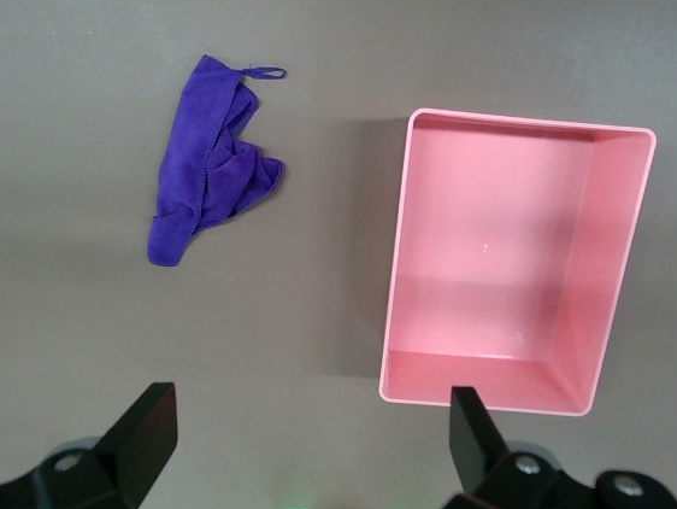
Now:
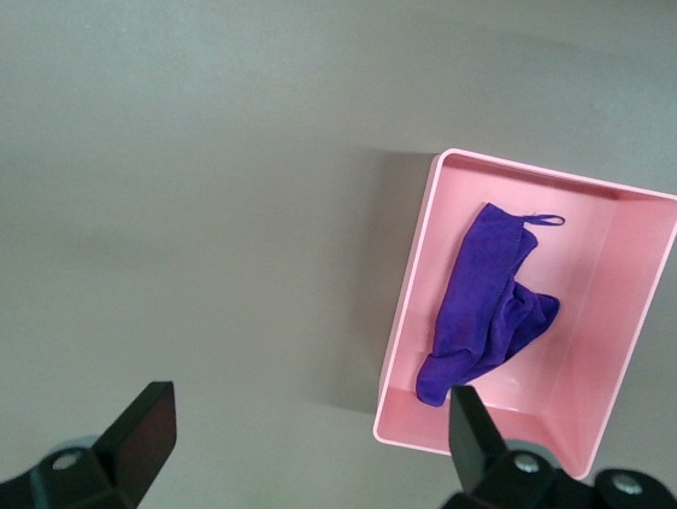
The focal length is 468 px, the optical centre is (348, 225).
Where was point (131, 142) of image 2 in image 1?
[113, 143]
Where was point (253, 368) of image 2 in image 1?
[259, 347]
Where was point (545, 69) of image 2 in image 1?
[507, 19]
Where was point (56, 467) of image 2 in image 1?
on the gripper
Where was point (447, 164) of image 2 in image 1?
[419, 125]
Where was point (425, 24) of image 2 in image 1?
out of view
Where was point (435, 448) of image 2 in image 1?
[440, 401]
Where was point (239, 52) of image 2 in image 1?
[204, 40]
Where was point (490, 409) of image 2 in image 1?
[493, 361]
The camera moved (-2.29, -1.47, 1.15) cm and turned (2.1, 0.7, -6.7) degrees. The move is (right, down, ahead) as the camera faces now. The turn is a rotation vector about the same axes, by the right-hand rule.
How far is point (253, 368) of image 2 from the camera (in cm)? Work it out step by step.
Match in image 1: (259, 347)
Lens distortion: small
Corrected for the turn = (259, 347) rotated by (-2.1, -0.7, 6.7) degrees = (237, 354)
Parallax in x = 237 - 253 = -16 px
Pixels from centre = 237 - 348 = -111 px
Depth = (focal length * move right - pixels from centre * move ahead) / parallax = (468 * (-2.29) - (-111) * 1.15) / (-16) = (-1071.72 - (-127.65)) / (-16) = -944.07 / (-16) = 59.0 cm
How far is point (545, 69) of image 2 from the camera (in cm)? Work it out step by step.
Match in image 1: (507, 19)
Lens distortion: small
Corrected for the turn = (507, 19) rotated by (-2.1, -0.7, 6.7) degrees = (520, 59)
Parallax in x = 520 - 545 = -25 px
Pixels from centre = 520 - 348 = 172 px
Depth = (focal length * move right - pixels from centre * move ahead) / parallax = (468 * (-2.29) - 172 * 1.15) / (-25) = (-1071.72 - 197.8) / (-25) = -1269.52 / (-25) = 50.8 cm
